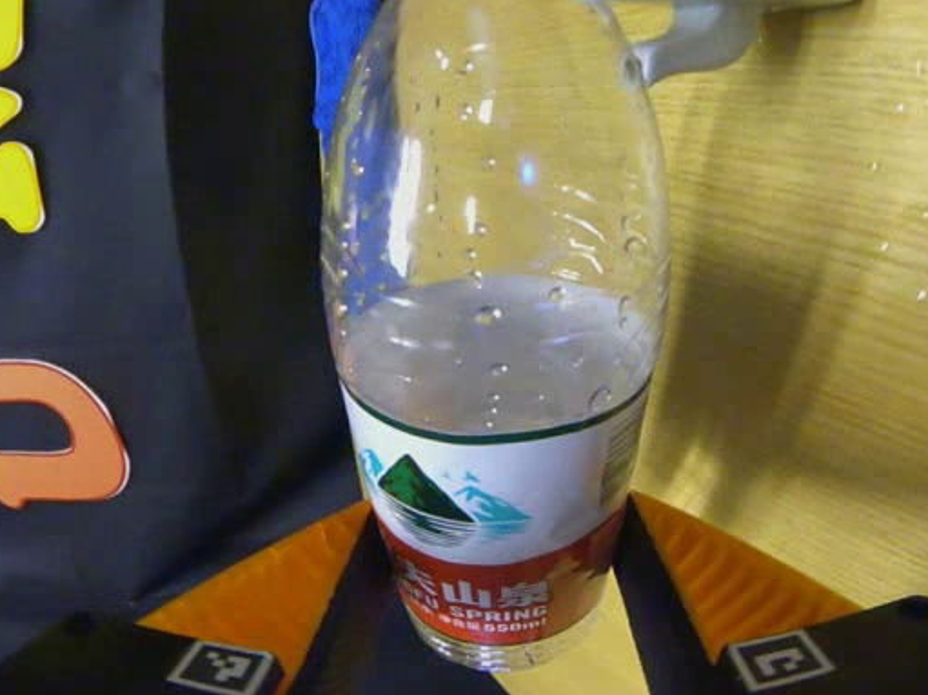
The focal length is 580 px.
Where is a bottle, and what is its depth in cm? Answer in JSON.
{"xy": [498, 216], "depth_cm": 8.6}
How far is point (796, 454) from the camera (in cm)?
18.1
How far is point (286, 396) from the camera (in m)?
0.69
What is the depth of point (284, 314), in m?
0.66
